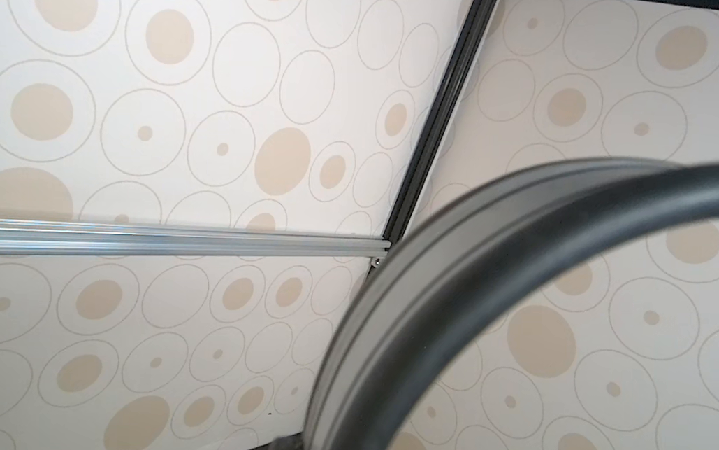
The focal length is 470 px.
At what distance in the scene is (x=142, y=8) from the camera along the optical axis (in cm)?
48.4

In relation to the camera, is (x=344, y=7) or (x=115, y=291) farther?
(x=344, y=7)

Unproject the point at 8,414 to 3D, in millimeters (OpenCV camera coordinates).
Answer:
(-456, 228, 578)

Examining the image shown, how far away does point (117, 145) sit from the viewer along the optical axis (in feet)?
1.729

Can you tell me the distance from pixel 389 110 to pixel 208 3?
1.254 ft

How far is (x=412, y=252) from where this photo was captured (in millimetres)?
81

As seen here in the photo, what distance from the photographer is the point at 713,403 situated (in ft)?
2.172

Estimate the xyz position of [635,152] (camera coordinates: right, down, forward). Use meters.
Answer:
(0.395, -0.101, 0.720)

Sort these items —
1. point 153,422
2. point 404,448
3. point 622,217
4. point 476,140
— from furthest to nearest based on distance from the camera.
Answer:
point 404,448 > point 476,140 > point 153,422 > point 622,217

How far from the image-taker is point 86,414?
661 millimetres

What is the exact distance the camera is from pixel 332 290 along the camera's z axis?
0.939 m

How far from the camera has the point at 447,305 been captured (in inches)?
2.53

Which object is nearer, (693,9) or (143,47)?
(143,47)

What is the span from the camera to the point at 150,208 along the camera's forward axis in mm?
591

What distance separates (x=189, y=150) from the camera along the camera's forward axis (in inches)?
23.44

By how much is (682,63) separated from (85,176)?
0.795 metres

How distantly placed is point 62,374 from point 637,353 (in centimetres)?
79.5

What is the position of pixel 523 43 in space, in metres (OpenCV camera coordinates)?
(0.280, -0.297, 0.831)

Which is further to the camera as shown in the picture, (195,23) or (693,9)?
(693,9)

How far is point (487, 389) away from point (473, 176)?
0.348 metres

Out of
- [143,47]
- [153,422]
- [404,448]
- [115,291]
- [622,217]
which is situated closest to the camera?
[622,217]

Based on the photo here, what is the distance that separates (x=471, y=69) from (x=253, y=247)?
513 millimetres

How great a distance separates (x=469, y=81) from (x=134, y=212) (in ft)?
2.079
